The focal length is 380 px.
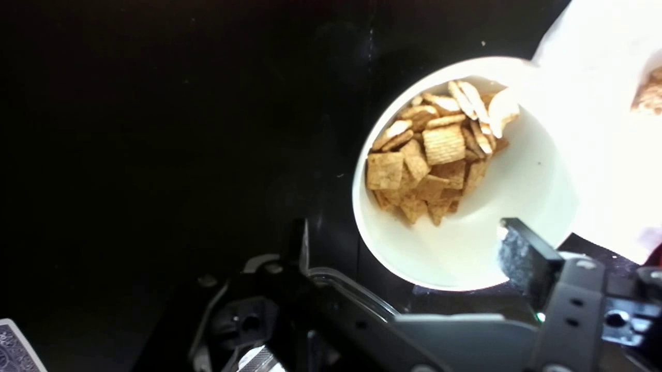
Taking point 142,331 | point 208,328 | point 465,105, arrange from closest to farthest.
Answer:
1. point 208,328
2. point 465,105
3. point 142,331

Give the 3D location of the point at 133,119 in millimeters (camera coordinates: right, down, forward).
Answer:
(-114, -40, 216)

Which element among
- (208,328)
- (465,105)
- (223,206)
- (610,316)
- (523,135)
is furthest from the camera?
(223,206)

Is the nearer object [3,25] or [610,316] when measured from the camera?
[610,316]

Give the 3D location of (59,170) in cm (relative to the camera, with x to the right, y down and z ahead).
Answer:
(-16.3, -1.1, 22.5)

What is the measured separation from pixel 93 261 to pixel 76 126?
9.1 cm

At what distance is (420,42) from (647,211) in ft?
0.655

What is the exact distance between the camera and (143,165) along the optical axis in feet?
0.744

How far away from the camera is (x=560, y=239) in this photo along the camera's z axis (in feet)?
0.611

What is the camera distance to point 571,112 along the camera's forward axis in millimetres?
228

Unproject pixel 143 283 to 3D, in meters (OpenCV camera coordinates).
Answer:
(-0.130, 0.065, 0.259)

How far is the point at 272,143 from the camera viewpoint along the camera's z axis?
22.6cm

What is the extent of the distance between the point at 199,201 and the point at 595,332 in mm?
211

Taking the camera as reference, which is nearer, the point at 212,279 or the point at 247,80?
the point at 212,279

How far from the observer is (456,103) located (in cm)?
18.3

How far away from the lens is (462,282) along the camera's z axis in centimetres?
19.9

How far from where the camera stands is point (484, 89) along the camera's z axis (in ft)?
0.595

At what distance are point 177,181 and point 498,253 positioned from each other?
0.600ft

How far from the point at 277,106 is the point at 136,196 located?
0.344ft

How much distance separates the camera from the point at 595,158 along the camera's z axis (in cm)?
24.2

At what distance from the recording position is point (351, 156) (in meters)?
0.231

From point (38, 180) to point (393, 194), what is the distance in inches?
8.27
